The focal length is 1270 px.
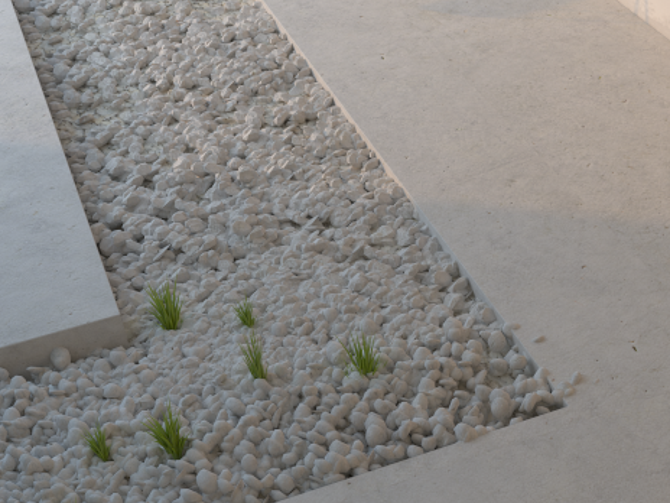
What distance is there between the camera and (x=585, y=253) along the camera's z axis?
3159 mm

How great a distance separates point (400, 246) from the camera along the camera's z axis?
11.1ft

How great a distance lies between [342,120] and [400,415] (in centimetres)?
141

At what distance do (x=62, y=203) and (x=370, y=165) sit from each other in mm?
852

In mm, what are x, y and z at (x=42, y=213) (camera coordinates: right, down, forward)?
(-774, -97, 3502)

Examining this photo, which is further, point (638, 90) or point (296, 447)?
point (638, 90)

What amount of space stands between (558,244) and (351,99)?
1.03 m

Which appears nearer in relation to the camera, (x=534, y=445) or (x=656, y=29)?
(x=534, y=445)

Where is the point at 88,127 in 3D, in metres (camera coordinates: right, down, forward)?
(-0.77, -0.38, 4.13)

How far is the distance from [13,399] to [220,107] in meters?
1.43

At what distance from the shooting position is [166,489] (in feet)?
8.78

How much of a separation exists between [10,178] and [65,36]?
1.19 m

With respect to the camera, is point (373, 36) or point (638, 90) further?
point (373, 36)

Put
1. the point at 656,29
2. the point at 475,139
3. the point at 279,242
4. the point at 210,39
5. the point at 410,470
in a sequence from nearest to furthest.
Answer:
the point at 410,470
the point at 279,242
the point at 475,139
the point at 656,29
the point at 210,39

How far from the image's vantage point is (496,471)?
8.40 ft

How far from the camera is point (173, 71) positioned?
4320 millimetres

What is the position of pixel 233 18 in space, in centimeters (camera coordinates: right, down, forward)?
(-35, -82, 463)

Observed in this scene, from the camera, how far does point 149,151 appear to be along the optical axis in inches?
156

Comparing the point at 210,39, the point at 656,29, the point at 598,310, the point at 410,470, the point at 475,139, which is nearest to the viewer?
the point at 410,470

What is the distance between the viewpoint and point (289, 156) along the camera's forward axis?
382cm

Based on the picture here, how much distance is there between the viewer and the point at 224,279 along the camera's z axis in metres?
3.31

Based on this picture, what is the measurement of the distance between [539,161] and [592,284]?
603mm

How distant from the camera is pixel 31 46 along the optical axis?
184 inches
